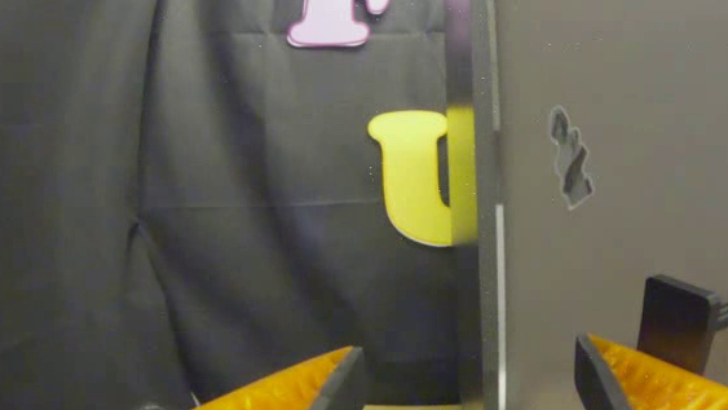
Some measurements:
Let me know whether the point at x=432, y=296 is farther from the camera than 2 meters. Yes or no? No
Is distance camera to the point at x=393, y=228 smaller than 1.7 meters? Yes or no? Yes
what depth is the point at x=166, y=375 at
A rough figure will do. 0.67 meters
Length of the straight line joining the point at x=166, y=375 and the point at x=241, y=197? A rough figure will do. 0.43 meters
